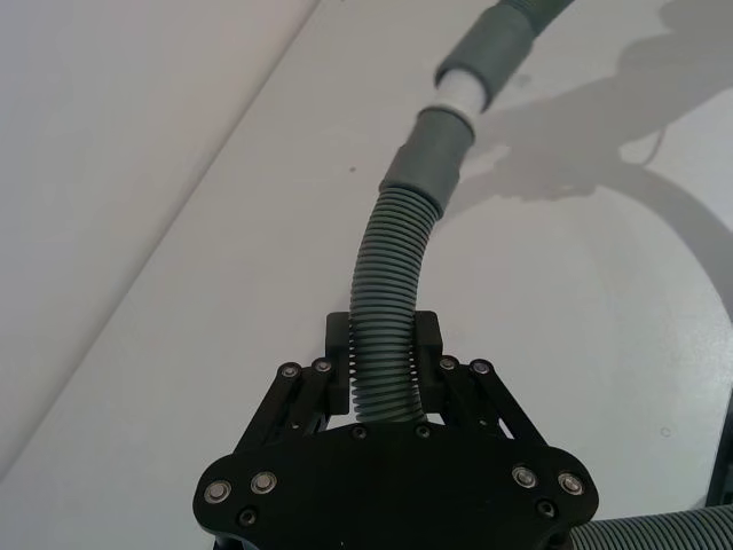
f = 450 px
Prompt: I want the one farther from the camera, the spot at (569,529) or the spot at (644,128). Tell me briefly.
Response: The spot at (644,128), by depth.

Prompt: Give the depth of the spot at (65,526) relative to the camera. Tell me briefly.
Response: It's 32.0 cm away.

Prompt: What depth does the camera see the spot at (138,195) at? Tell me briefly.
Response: About 39.5 cm.

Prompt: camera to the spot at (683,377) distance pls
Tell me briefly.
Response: Close to 25.7 cm.

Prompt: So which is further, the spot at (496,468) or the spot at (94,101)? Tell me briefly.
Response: The spot at (94,101), by depth.

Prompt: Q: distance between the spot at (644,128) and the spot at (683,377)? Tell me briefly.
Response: Somewhere around 18.4 cm.

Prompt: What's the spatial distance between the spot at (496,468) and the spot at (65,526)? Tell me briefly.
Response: Straight line: 35.2 cm.

